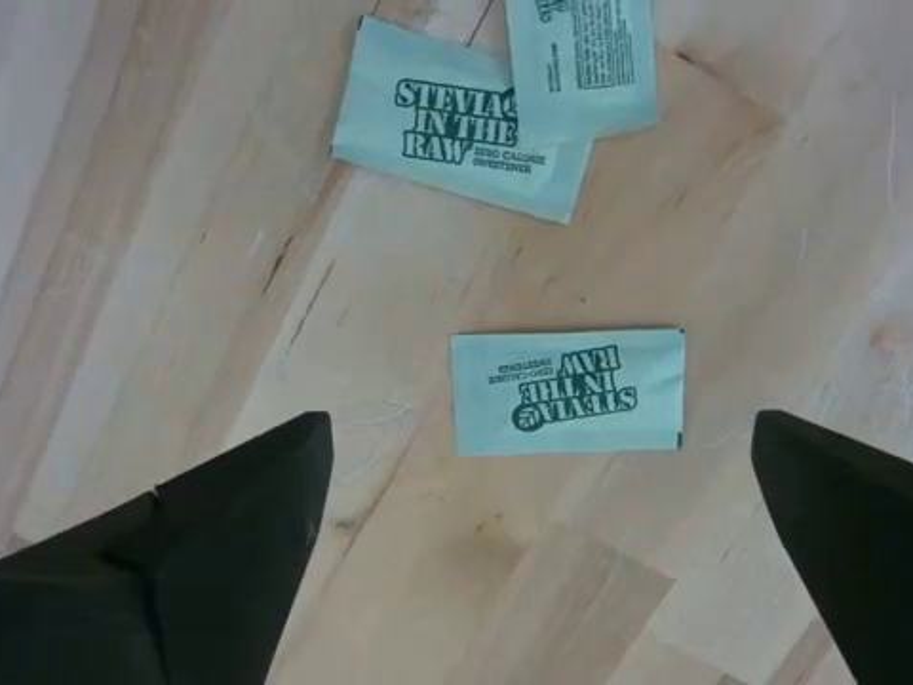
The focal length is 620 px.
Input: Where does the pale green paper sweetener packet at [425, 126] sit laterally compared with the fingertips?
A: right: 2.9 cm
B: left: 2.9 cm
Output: B
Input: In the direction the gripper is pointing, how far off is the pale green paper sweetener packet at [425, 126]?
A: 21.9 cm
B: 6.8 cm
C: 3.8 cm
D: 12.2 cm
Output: B
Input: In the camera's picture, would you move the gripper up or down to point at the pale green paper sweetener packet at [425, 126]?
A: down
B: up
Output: B
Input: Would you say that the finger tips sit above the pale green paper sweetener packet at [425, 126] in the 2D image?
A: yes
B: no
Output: B
